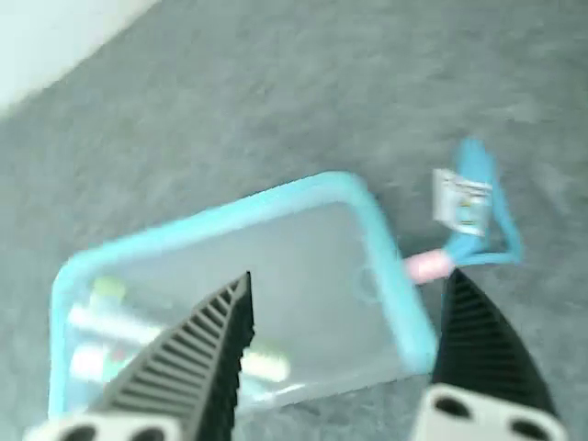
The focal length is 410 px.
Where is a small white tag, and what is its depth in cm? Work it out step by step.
Location: (462, 199)
Endpoints: (457, 231), (463, 178)
Size in pixels = √((463 − 457)² + (231 − 178)²) = 53 px
Real size ≈ 3.2 cm
Distance from the camera = focal length × real size / size in pixels = 410 × 3.2 / 53 = 24.8 cm
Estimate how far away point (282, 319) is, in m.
0.24
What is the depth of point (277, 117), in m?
0.28
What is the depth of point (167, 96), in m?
0.31
